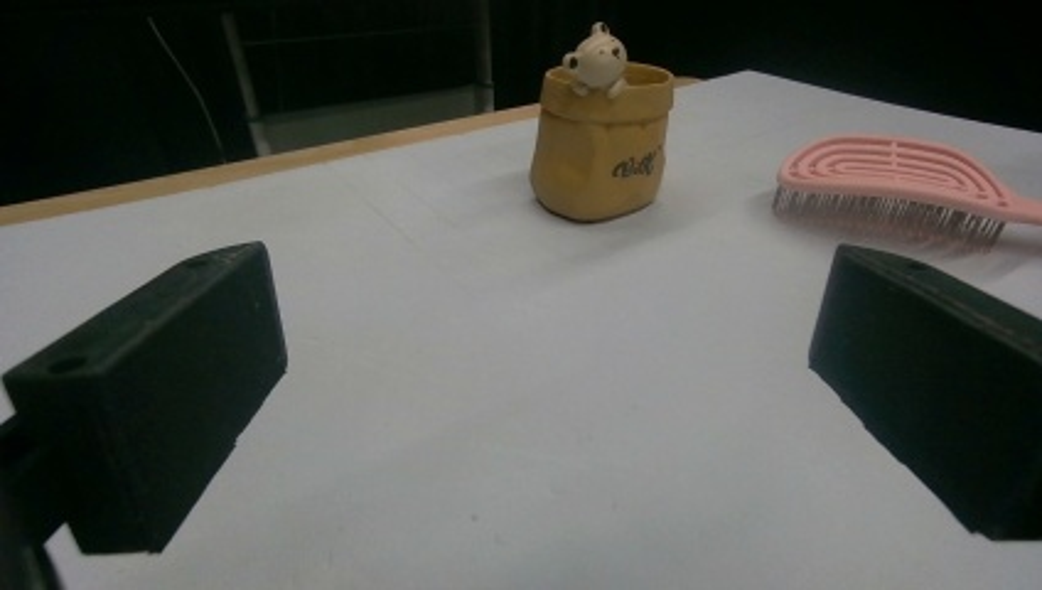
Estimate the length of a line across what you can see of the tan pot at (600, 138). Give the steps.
True size ≈ 7.5 cm
Edge pixels: (538, 133), (662, 149)
Size in the image = √((662 − 538)² + (149 − 133)²) = 125 px
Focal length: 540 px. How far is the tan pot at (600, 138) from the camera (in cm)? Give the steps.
Depth = focal length × true size ÷ size in the image = 540 × 7.5 ÷ 125 = 32.4 cm
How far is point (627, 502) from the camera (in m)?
0.167
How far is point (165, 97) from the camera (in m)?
1.377
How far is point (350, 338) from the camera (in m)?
0.235
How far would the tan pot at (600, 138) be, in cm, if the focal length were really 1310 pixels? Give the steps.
Depth = focal length × true size ÷ size in the image = 1310 × 7.5 ÷ 125 = 78.6 cm
